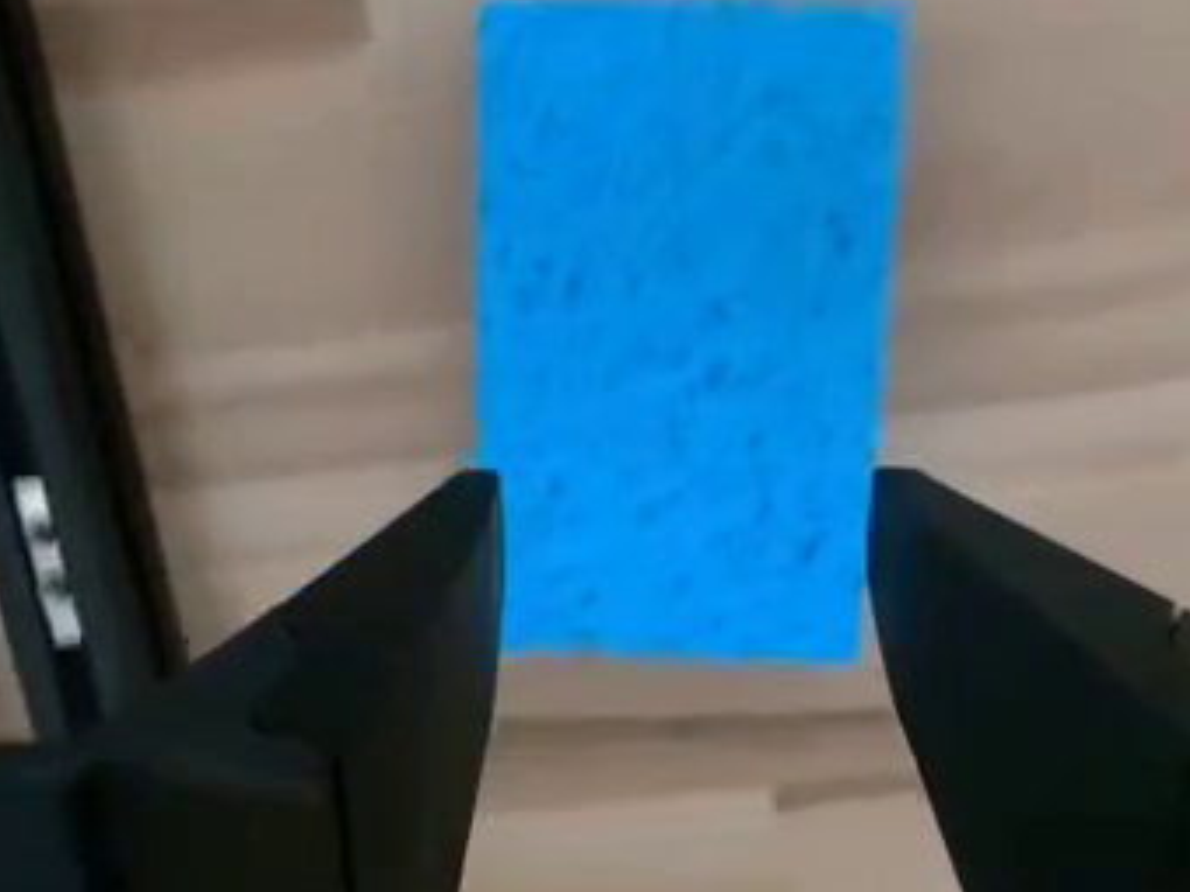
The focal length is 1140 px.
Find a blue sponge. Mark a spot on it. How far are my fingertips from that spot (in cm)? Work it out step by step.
Where the fingertips would meet: at (695, 531), depth ≈ 11.0 cm
Blue sponge: at (687, 113), depth ≈ 16.6 cm
Ahead = object depth - fingertip depth = 16.6 - 11.0 = 5.6 cm
Right of the fingertips ≈ 0.4 cm
Down from the fingertips ≈ -5.1 cm
Total distance = sqrt(ahead^2 + right^2 + down^2) = sqrt(5.6^2 + 0.4^2 + (-5.1)^2) = 7.6 cm
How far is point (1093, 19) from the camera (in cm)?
17.6
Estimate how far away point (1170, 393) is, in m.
0.19
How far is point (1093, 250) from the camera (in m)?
0.18
